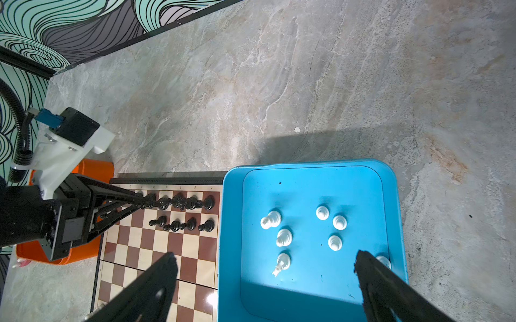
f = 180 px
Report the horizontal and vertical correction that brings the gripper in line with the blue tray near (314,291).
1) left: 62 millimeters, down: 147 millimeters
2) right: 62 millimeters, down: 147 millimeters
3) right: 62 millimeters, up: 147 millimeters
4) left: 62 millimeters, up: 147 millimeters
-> 2
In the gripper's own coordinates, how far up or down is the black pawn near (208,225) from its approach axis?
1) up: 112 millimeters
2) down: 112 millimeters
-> 2
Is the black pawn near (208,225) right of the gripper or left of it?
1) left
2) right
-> 1
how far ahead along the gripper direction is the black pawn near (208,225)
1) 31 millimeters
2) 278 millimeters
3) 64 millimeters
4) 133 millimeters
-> 4
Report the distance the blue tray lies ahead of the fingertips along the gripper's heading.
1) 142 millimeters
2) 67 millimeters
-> 2
